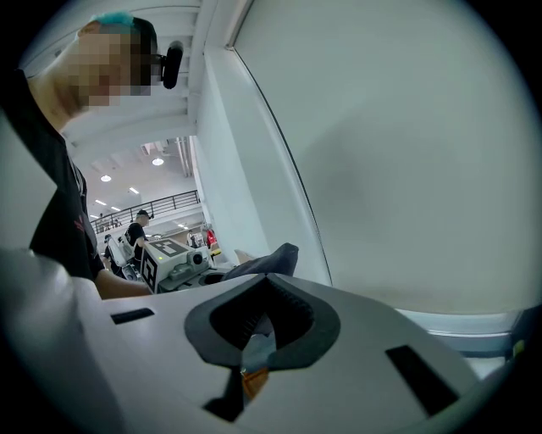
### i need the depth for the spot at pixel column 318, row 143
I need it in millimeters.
about 401 mm

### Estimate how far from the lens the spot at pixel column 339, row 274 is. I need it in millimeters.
about 458 mm

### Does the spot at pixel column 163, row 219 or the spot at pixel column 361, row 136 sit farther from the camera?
the spot at pixel column 163, row 219

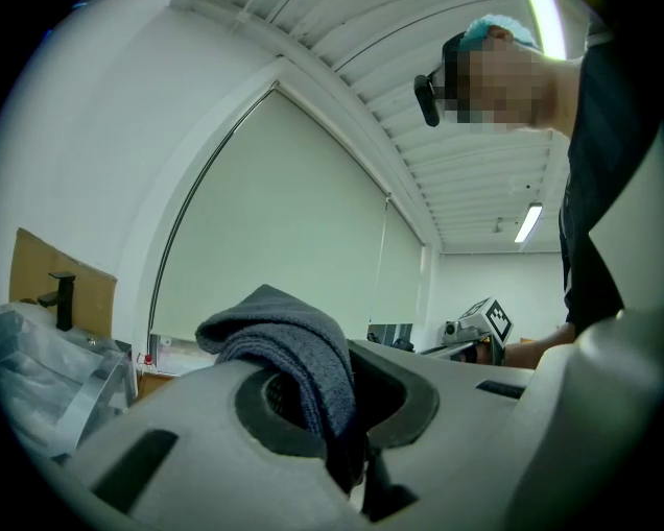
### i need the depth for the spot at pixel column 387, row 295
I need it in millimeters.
about 1950 mm

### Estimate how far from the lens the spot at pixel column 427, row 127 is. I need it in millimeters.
about 1187 mm

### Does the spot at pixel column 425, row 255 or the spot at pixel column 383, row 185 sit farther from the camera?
the spot at pixel column 425, row 255

